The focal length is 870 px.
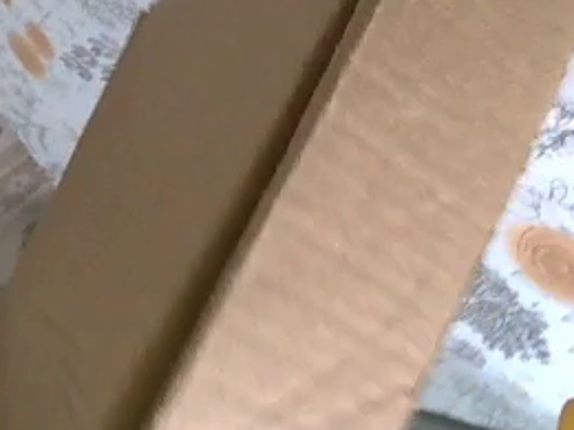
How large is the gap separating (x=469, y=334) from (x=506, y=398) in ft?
0.13

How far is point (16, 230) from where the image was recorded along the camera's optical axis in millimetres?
792

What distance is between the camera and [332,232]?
0.13 m

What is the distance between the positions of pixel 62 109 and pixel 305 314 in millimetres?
489

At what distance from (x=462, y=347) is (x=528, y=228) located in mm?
112

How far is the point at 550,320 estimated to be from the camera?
353 mm

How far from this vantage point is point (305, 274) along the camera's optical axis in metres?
0.13

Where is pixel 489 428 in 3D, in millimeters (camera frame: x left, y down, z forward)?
(-101, 107, 458)

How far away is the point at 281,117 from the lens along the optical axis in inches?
5.43

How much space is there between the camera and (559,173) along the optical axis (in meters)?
0.29

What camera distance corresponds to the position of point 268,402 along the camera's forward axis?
130 mm

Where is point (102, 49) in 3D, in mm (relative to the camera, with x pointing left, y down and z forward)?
(105, -94, 477)

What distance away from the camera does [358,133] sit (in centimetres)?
13.3

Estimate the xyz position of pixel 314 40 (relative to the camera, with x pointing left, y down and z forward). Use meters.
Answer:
(-0.004, -0.029, 0.141)

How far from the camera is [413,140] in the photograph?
0.14 m
